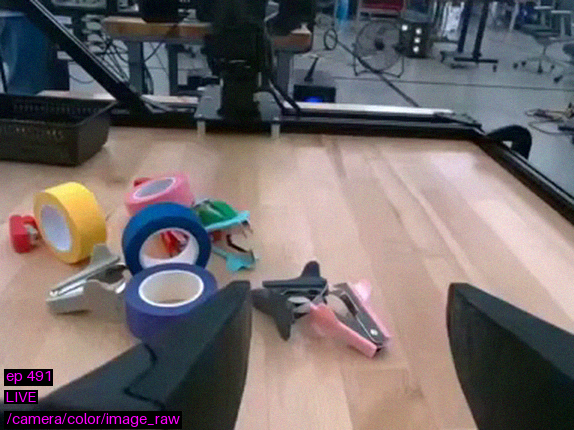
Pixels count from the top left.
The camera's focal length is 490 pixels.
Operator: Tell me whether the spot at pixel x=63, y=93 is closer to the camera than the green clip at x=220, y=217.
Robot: No.
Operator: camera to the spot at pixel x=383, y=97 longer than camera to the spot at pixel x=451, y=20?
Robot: No.
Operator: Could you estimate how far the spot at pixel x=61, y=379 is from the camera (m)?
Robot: The depth is 0.29 meters.
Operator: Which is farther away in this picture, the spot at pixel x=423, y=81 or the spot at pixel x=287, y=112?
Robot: the spot at pixel x=423, y=81
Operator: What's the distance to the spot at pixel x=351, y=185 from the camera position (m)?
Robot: Close to 0.57 meters.
